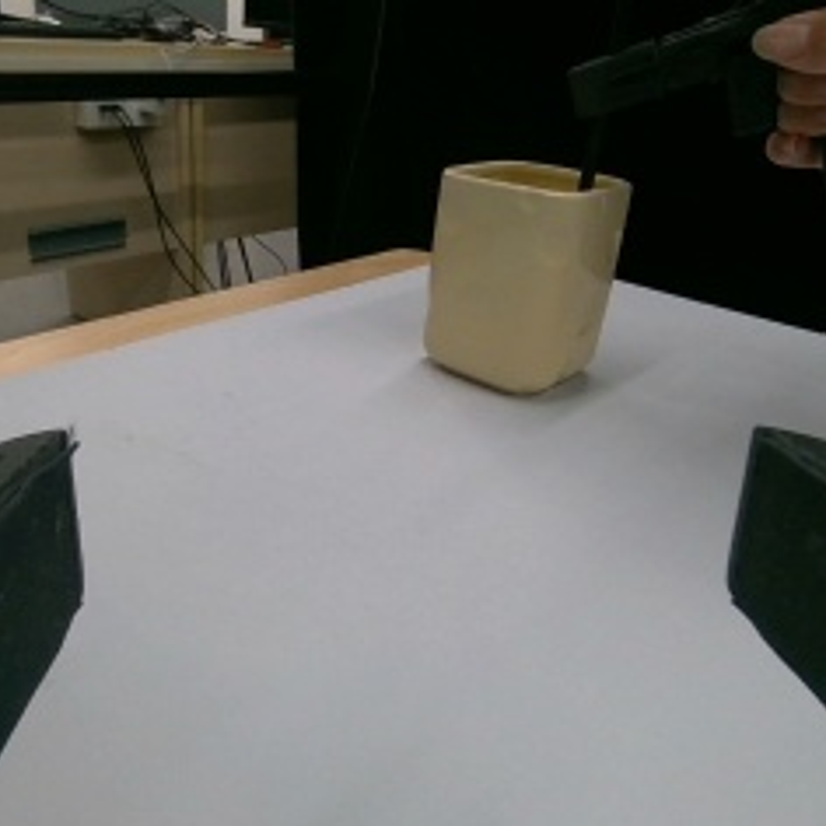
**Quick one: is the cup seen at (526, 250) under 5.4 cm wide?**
no

